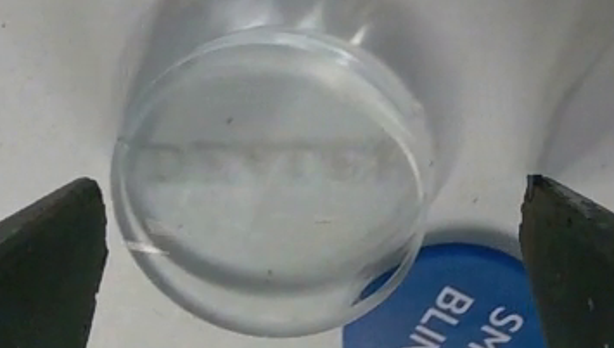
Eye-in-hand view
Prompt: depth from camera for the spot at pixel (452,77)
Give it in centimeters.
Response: 14.4

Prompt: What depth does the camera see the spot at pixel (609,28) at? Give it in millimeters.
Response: 138

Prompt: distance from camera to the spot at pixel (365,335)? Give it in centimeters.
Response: 16.8

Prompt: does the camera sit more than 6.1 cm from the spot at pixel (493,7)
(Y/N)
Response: Y

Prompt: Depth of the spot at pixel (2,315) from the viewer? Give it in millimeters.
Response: 102

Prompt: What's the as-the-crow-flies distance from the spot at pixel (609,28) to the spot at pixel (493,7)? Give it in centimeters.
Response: 2.2

